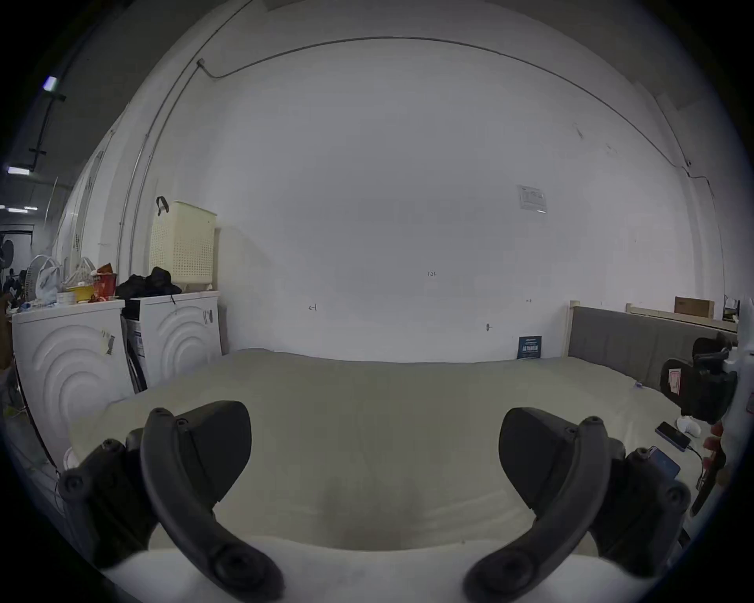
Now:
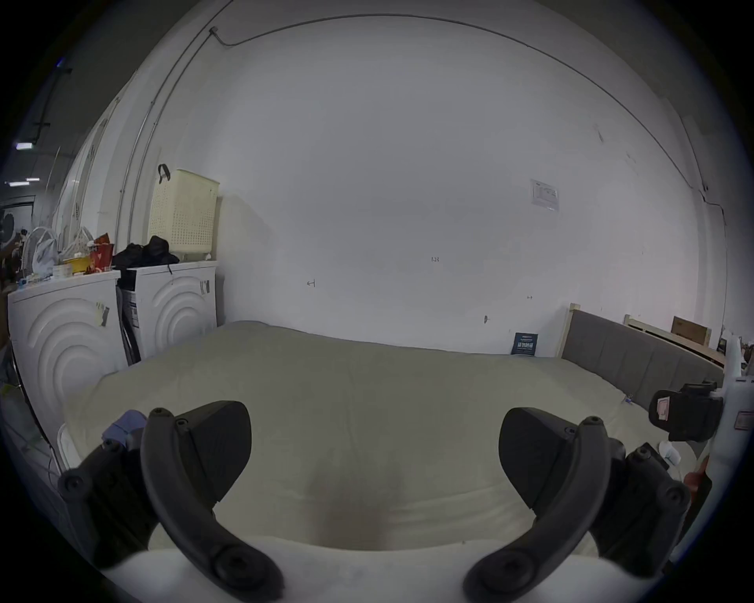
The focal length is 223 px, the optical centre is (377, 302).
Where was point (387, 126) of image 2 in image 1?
[373, 149]
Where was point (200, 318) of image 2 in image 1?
[205, 347]
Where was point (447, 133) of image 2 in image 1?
[432, 150]
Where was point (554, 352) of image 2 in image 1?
[559, 351]
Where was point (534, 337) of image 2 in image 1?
[538, 339]
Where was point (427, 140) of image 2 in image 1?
[412, 159]
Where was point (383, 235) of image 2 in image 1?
[379, 255]
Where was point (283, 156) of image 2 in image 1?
[277, 185]
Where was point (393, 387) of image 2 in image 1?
[402, 401]
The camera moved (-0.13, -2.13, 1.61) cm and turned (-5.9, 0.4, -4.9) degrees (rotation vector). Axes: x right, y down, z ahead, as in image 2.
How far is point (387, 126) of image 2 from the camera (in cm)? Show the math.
Same point in image 1: (373, 149)
Lens distortion: too large to triangulate
Depth by eye: about 99.7 cm
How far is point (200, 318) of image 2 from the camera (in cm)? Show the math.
Same point in image 1: (205, 347)
Lens distortion: too large to triangulate
Depth by eye: about 98.0 cm
